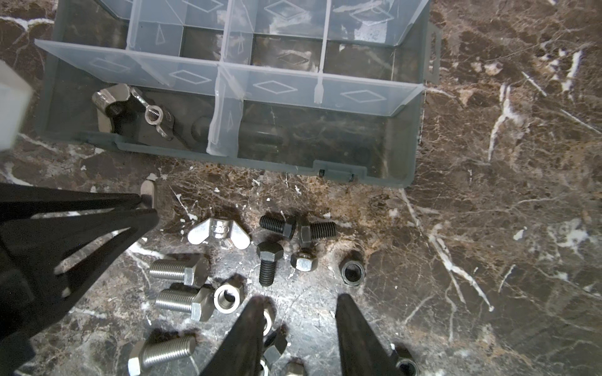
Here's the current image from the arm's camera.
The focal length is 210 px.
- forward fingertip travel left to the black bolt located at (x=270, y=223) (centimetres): 9.5
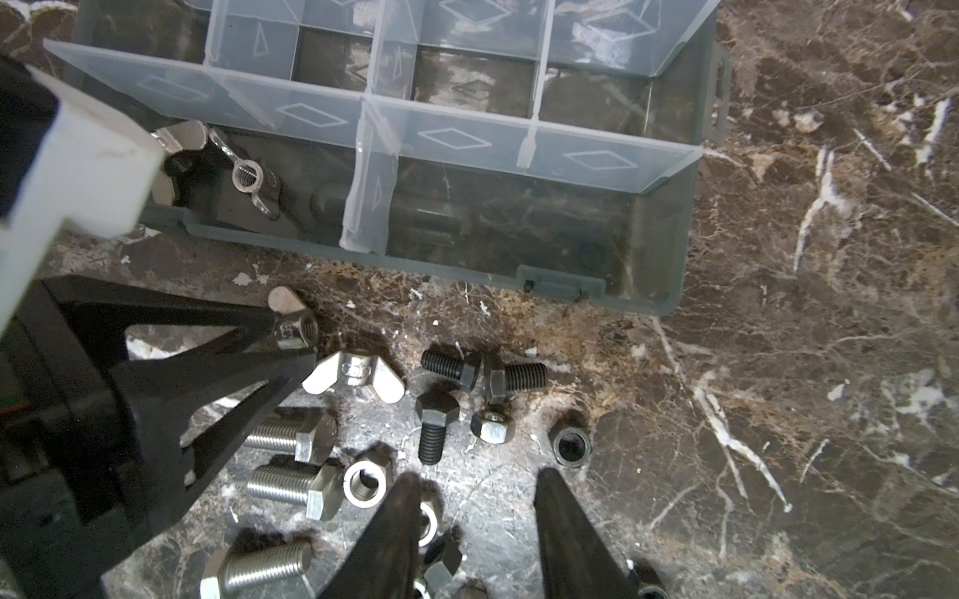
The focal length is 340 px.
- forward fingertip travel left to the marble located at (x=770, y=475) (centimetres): 6.8
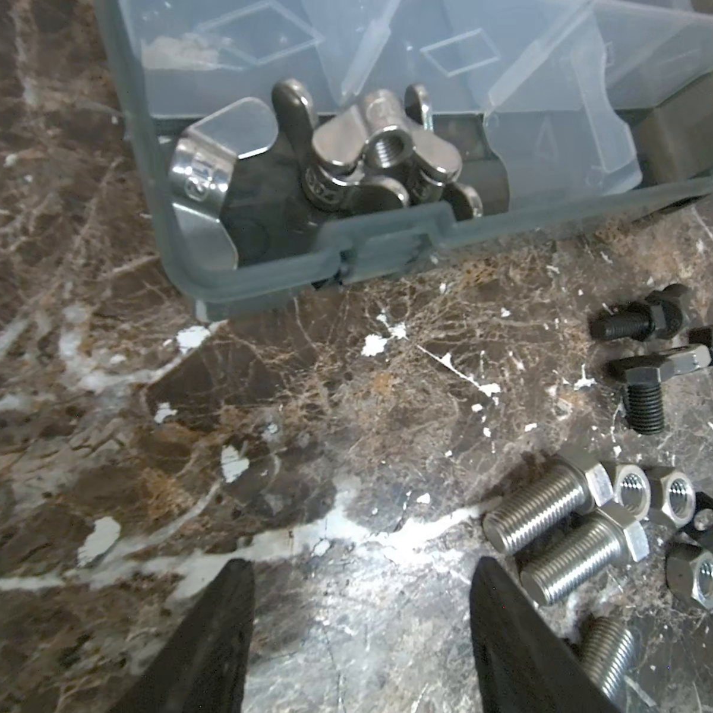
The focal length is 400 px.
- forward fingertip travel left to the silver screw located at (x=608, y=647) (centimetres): 3.1
